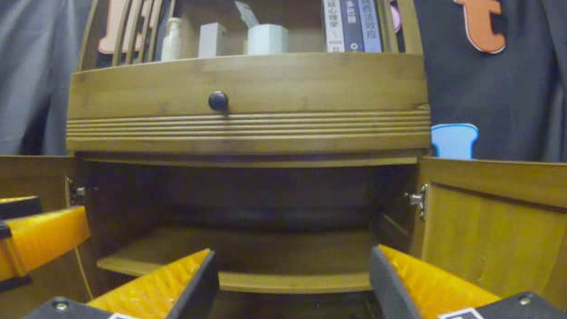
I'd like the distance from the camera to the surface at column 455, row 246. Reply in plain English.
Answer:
In this image, the depth of the surface at column 455, row 246 is roughly 10.8 inches.
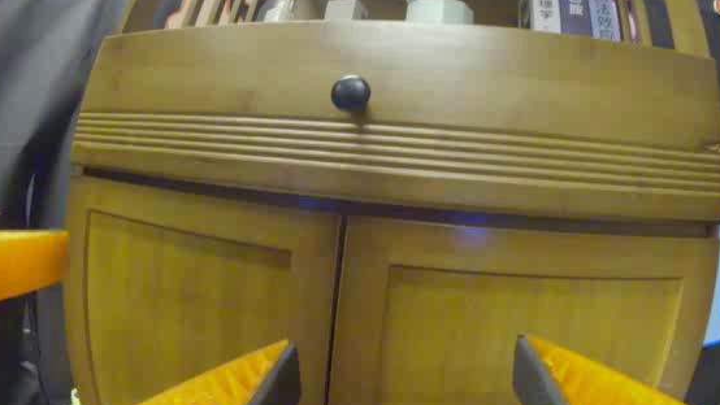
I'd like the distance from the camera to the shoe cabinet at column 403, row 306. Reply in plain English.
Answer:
In this image, the depth of the shoe cabinet at column 403, row 306 is roughly 10.2 inches.
